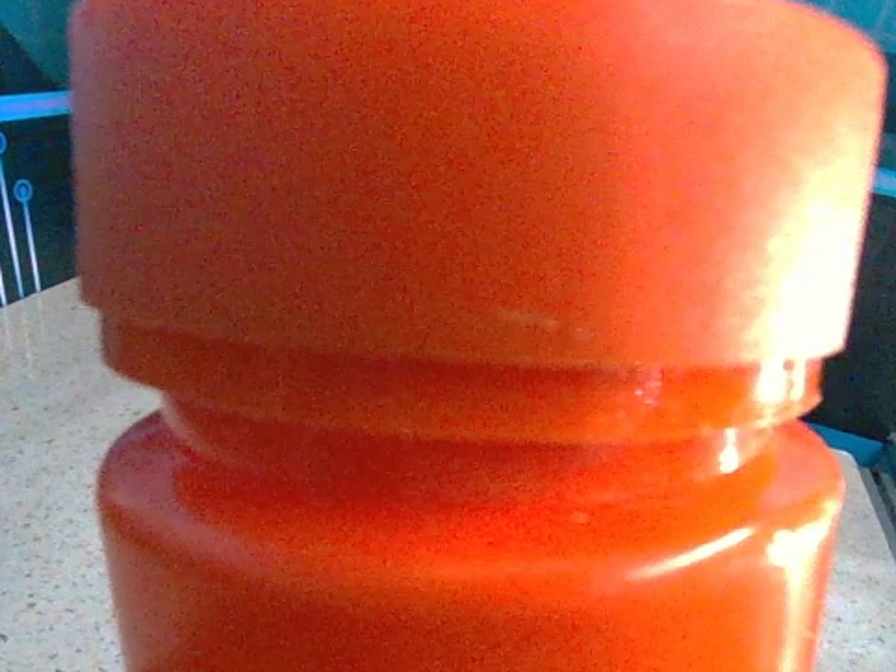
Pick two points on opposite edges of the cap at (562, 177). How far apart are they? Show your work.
Real size ≈ 5.6 cm
Edges: (76, 177), (870, 177)
Size in pixels = 870 − 76 = 794 px
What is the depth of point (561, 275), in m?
0.043
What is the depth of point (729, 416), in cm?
5.1
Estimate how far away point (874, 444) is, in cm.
65.9
